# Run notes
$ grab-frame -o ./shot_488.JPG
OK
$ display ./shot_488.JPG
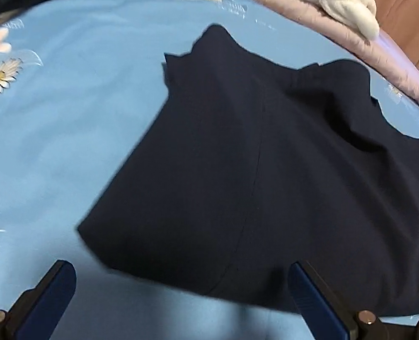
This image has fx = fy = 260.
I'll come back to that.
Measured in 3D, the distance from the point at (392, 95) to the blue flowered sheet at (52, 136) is 774 mm.
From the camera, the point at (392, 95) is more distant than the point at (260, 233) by 405 mm.
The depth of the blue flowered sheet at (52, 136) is 167 mm.
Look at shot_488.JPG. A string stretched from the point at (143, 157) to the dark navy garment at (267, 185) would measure 86 mm.
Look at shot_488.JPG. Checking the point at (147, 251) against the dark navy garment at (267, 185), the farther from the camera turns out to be the dark navy garment at (267, 185).
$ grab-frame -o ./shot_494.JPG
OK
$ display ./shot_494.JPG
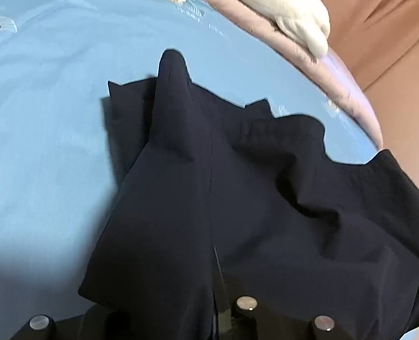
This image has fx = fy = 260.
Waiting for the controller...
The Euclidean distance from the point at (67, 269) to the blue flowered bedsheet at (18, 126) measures 118 mm.
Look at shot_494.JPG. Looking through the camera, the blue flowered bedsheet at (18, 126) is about 156 mm away.
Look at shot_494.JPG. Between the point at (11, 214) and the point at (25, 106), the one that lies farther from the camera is the point at (25, 106).
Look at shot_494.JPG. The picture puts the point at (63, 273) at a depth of 126 mm.
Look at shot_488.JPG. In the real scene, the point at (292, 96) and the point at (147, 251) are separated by 206 mm, point to point.
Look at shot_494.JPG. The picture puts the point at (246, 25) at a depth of 644 mm.
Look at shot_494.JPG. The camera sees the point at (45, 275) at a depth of 119 mm.
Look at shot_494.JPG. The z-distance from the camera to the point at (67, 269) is 129 mm.
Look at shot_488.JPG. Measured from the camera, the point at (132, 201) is 146 mm away.
